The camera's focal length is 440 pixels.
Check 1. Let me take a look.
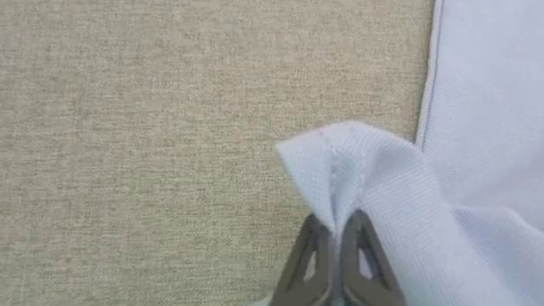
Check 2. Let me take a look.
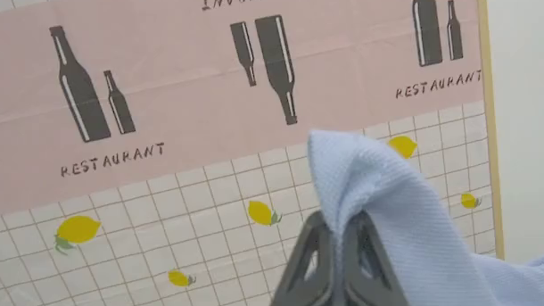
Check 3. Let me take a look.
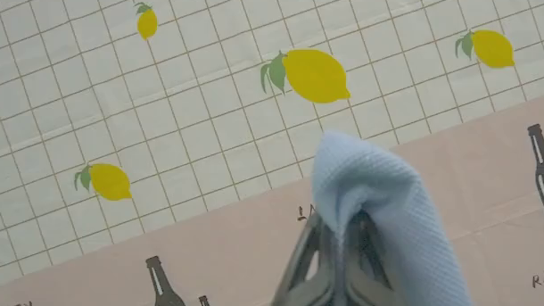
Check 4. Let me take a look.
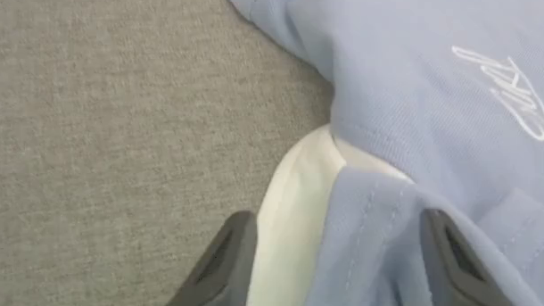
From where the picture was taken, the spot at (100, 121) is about 0.15 m away.
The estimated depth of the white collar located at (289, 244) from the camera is 0.13 m.
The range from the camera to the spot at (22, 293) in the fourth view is 0.12 m.
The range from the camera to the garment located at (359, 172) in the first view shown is 0.10 m.
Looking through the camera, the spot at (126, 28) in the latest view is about 0.18 m away.
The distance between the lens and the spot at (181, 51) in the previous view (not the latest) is 0.66 m.
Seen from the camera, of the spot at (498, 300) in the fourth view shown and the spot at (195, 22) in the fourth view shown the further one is the spot at (195, 22) in the fourth view shown.
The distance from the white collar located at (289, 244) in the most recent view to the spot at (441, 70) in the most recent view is 0.09 m.
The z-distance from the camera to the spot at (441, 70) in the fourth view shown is 0.17 m.
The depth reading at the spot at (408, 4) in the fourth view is 0.19 m.
